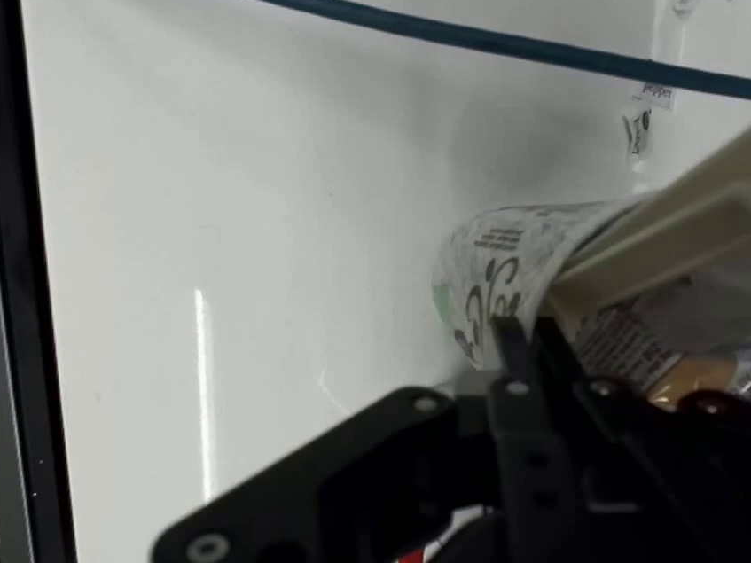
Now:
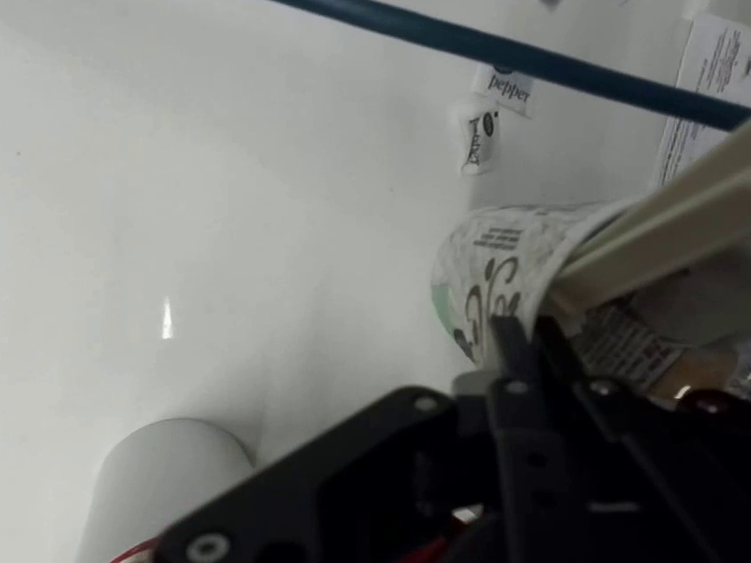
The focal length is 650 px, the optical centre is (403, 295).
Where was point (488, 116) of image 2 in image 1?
[646, 114]
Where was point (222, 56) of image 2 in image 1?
[461, 95]
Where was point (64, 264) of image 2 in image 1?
[361, 273]
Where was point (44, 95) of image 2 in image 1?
[346, 144]
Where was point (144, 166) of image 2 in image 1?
[412, 189]
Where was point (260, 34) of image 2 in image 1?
[487, 73]
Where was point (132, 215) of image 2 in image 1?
[405, 229]
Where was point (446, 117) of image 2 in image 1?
[614, 119]
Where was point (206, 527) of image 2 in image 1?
on the gripper
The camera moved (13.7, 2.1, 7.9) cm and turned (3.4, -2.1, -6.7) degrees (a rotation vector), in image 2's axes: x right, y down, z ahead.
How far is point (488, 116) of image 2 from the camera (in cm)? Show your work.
Match in image 1: (646, 114)
Lens distortion: small
With the camera's turn undone = (646, 114) rotated by (-3.4, 2.1, 6.7) degrees = (687, 183)
Disparity in x = 687 - 488 = 199 px
Pixels from centre = 687 - 403 = 284 px
Depth = (focal length * move right - pixels from centre * move ahead) / disparity = (650 * 13.7 - 284 * 7.9) / 199 = (8905 - 2243.6) / 199 = 6661.4 / 199 = 33.5 cm
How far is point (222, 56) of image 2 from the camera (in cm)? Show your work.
Match in image 1: (461, 95)
Lens distortion: small
With the camera's turn undone = (461, 95) rotated by (-3.4, 2.1, 6.7) degrees = (504, 145)
Disparity in x = 504 - 222 = 282 px
Pixels from centre = 504 - 403 = 101 px
Depth = (focal length * move right - pixels from centre * move ahead) / disparity = (650 * 13.7 - 101 * 7.9) / 282 = (8905 - 797.9) / 282 = 8107.1 / 282 = 28.7 cm
